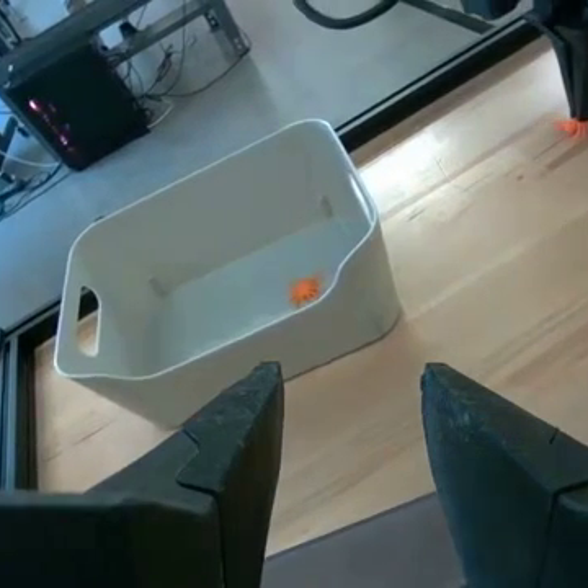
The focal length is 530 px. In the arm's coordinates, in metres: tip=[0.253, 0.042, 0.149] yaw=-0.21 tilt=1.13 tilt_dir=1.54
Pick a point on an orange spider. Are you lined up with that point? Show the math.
Orange spider: at (577, 126)
Where the gripper would land if lowered vertically: (437, 532)
Gap right in the image ≈ 0.132 m
Gap up in the image ≈ 0.278 m
Image right, in the arm's axes = (cos(yaw), sin(yaw)) = (cos(-0.21), sin(-0.21)) = (0.978, -0.208)
Image up, in the arm's axes = (-sin(yaw), cos(yaw)) = (0.208, 0.978)
Move = gap right × image right + gap up × image up = 0.132 × (0.978, -0.208) + 0.278 × (0.208, 0.978) = (0.187, 0.244) m
Target = tip + move = (0.253, 0.042) + (0.187, 0.244) = (0.440, 0.286) m
Distance to move = √(0.187² + 0.244²) = 0.307 m
Lined up (within 0.02 m)? 0.307 ≥ 0.02, so no
